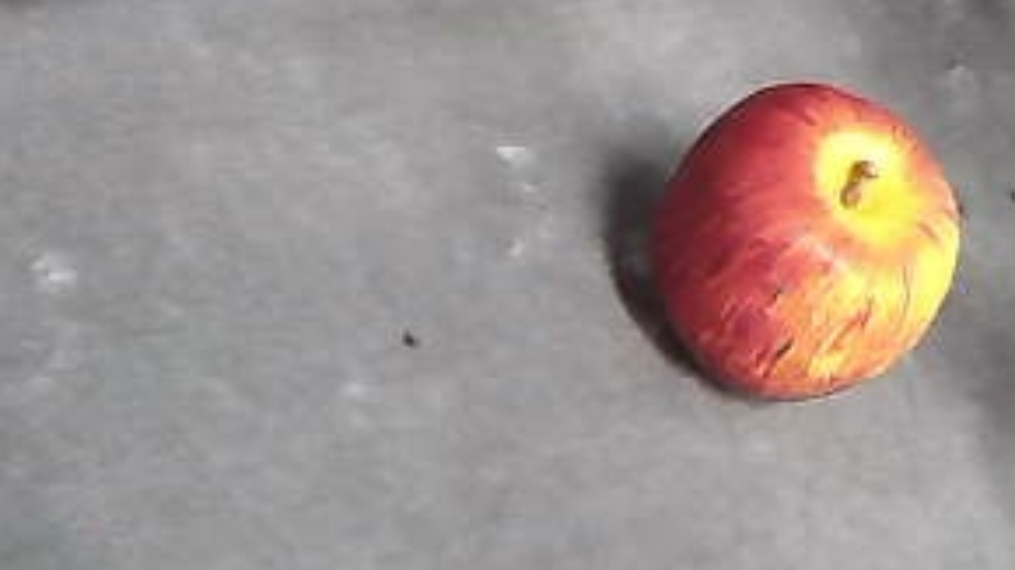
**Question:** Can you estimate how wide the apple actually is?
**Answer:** Roughly 2.8 inches.

